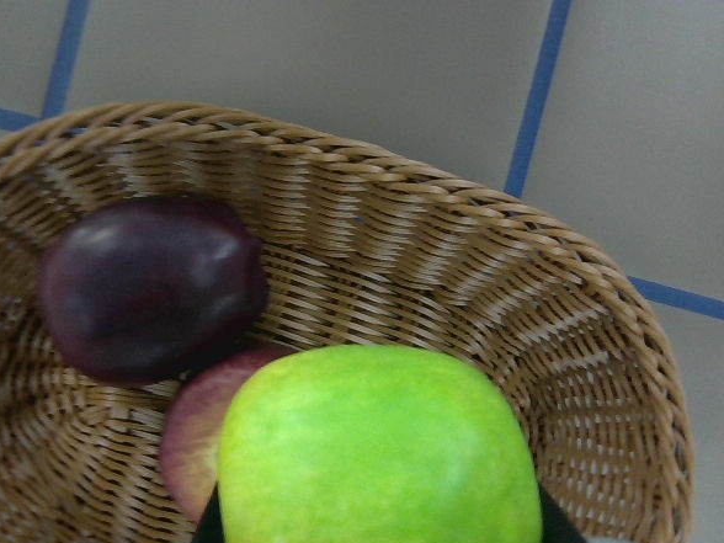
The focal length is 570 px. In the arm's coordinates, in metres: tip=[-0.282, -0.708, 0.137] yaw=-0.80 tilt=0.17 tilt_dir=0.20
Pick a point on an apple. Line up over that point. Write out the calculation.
Apple: pixel (374, 462)
Where the gripper would land: (374, 501)
Offset right in the image ≈ -0.007 m
Offset up in the image ≈ 0.023 m
Image right, in the arm's axes = (cos(yaw), sin(yaw)) = (cos(-0.80), sin(-0.80)) = (0.697, -0.717)
Image up, in the arm's axes = (-sin(yaw), cos(yaw)) = (0.717, 0.697)
Move = offset right × image right + offset up × image up = -0.007 × (0.697, -0.717) + 0.023 × (0.717, 0.697) = (0.012, 0.021) m
New position = tip + move = (-0.282, -0.708) + (0.012, 0.021) = (-0.270, -0.687) m
Length of the move = √(0.012² + 0.021²) = 0.024 m
Lined up to begin with (within 0.02 m)? 0.024 ≥ 0.02, so no
